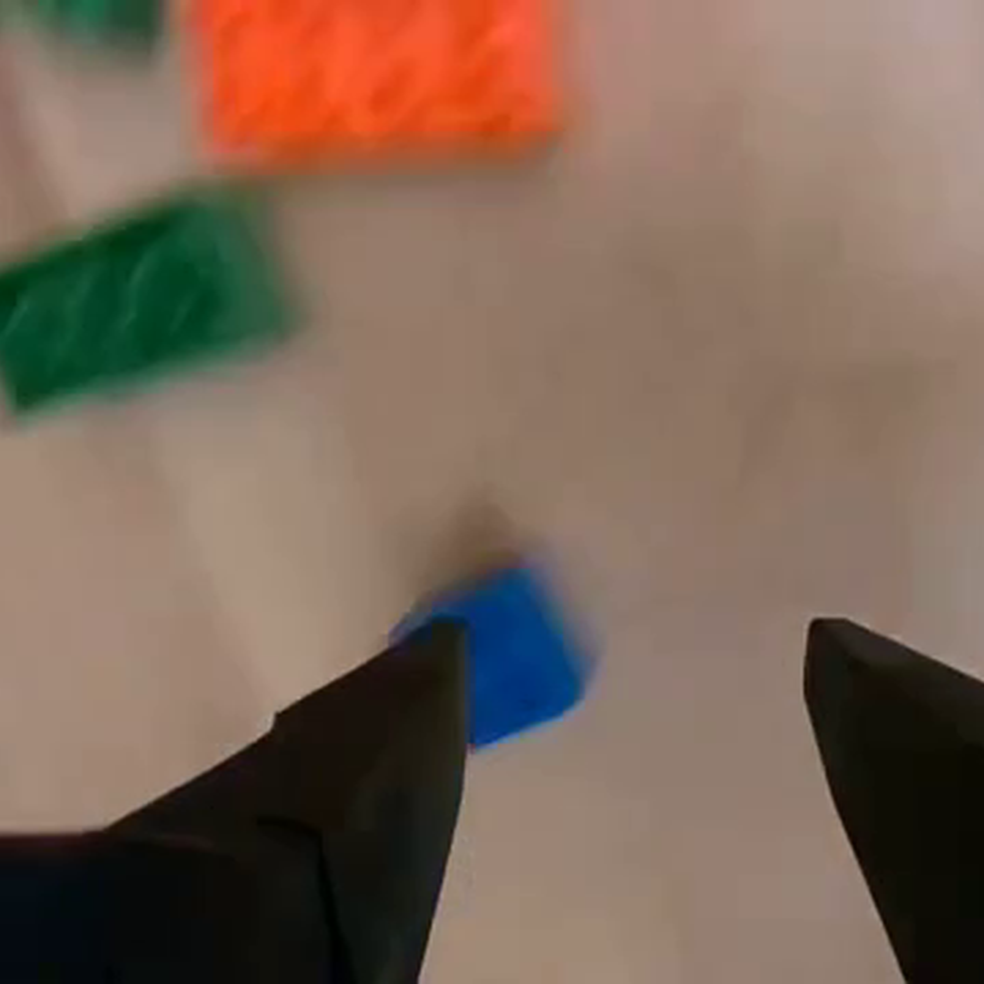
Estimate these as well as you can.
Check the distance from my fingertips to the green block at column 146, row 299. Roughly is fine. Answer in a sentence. From the end effector fingertips to the green block at column 146, row 299 it is 12 cm.
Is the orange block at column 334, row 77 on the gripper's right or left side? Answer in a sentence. To bring the tool in line with the orange block at column 334, row 77, nudge it left.
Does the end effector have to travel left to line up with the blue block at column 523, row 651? Yes.
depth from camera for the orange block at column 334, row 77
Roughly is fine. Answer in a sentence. Relative to the camera, the orange block at column 334, row 77 sits at a depth of 15 cm.
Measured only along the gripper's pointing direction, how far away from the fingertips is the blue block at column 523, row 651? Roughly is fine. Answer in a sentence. Along where the gripper points, the separation between its tips and the blue block at column 523, row 651 is 6 cm.
